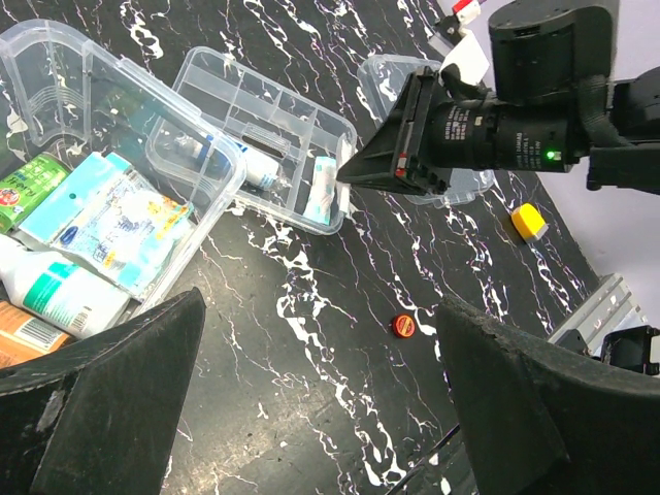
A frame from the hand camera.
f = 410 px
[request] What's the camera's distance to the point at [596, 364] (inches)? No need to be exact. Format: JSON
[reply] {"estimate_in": 3}
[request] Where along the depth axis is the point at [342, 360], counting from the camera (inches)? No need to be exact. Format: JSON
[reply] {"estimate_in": 16}
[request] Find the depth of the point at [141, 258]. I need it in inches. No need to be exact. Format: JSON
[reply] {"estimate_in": 12}
